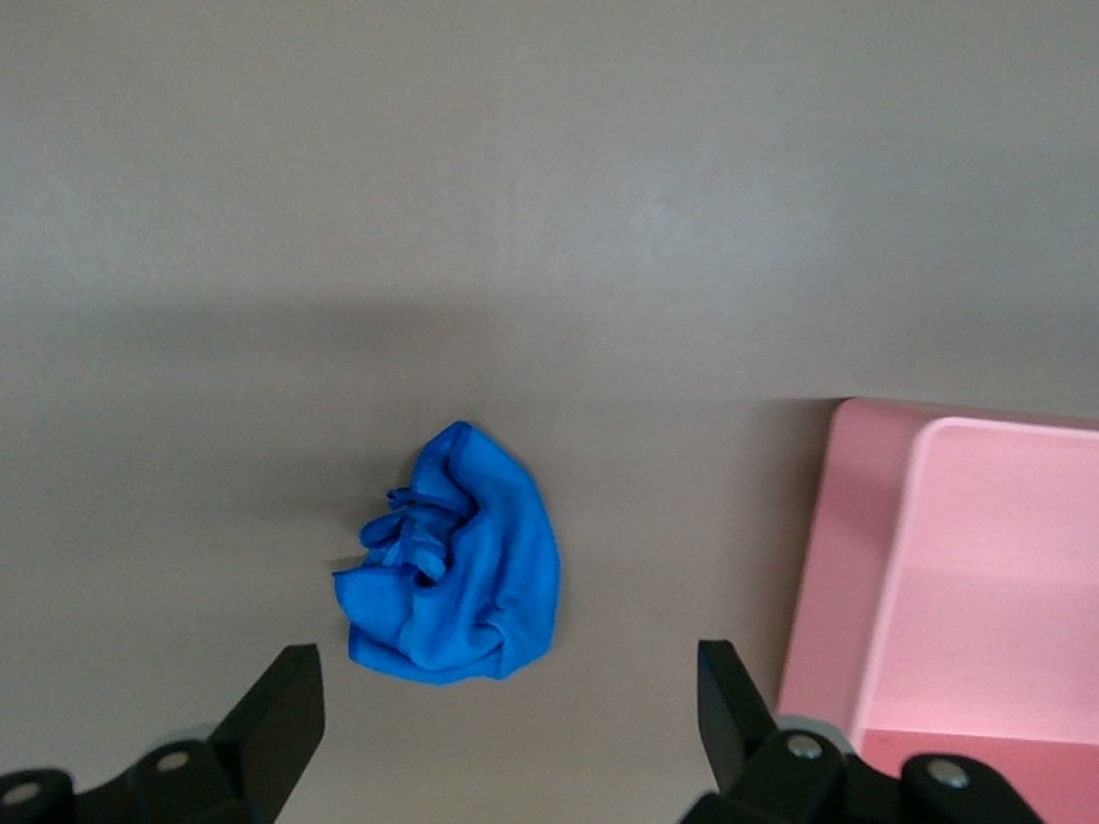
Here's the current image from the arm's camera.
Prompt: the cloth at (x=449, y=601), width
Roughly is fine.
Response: Looks like 13 centimeters.

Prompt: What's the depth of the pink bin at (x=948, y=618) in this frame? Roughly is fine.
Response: Depth: 43 centimeters.

